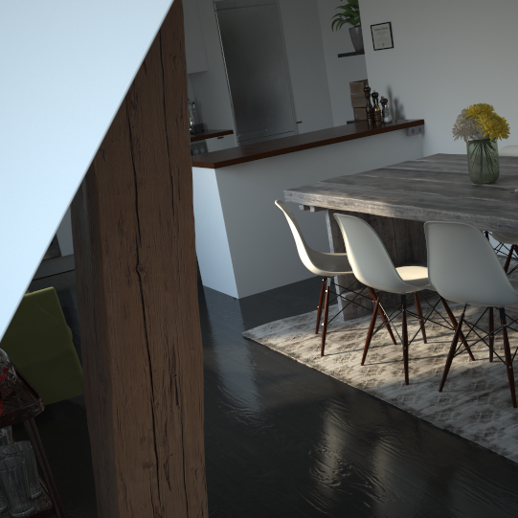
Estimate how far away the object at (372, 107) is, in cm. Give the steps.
Edges: (368, 85), (373, 124)
Real size ≈ 29.7 cm
Size in pixels = √((373 − 368)² + (124 − 85)²) = 39 px
Focal length ≈ 850 px
Depth = focal length × real size ÷ size in pixels = 850 × 29.7 ÷ 39 = 647.3 cm
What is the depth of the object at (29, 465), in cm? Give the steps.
Edges: (14, 442), (35, 498)
Real size ≈ 17.3 cm
Size in pixels = √((35 − 14)² + (498 − 442)²) = 60 px
Depth = focal length × real size ÷ size in pixels = 850 × 17.3 ÷ 60 = 245.1 cm
